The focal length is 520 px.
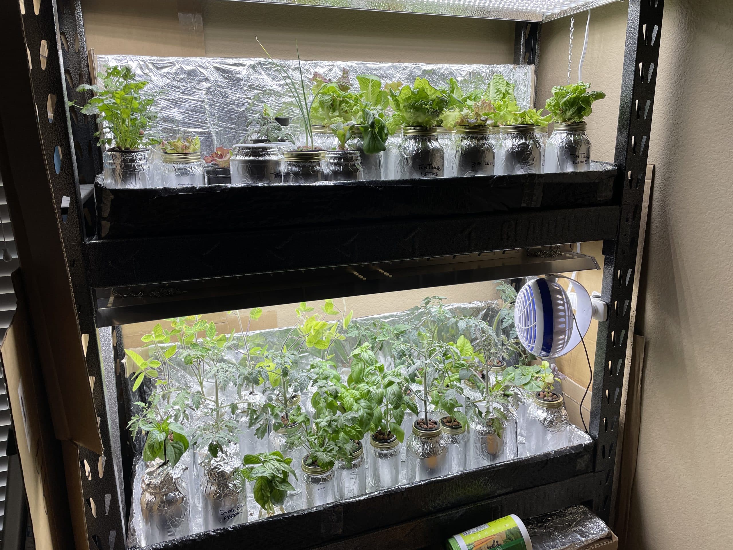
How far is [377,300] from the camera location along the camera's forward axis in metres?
1.55

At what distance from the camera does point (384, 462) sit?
1.21 metres

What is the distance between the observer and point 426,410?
4.09 feet

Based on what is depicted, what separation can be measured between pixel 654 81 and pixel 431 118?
1.60ft

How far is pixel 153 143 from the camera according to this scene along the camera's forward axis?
0.95 m

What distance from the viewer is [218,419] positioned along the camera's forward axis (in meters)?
1.16

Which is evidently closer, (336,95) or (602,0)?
(336,95)

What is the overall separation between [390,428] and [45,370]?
748 millimetres

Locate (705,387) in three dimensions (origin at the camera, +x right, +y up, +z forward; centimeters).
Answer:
(76, -25, 117)

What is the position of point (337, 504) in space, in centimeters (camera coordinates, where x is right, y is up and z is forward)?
(-6, -48, 109)

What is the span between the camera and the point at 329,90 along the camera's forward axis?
106 cm

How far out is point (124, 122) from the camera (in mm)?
909

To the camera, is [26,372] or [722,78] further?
[722,78]

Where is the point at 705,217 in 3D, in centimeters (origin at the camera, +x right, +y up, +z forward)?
(74, 13, 114)

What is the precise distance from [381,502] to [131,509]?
21.0 inches

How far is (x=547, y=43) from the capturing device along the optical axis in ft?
5.10

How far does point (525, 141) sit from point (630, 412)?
2.59ft

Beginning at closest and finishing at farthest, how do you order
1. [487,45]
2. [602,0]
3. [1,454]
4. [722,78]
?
1. [1,454]
2. [722,78]
3. [602,0]
4. [487,45]

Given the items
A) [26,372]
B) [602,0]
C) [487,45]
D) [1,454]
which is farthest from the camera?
[487,45]

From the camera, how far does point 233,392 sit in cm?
129

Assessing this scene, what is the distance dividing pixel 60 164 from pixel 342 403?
72 centimetres

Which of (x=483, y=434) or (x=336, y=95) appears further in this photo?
(x=483, y=434)

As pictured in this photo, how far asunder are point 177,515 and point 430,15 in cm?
139
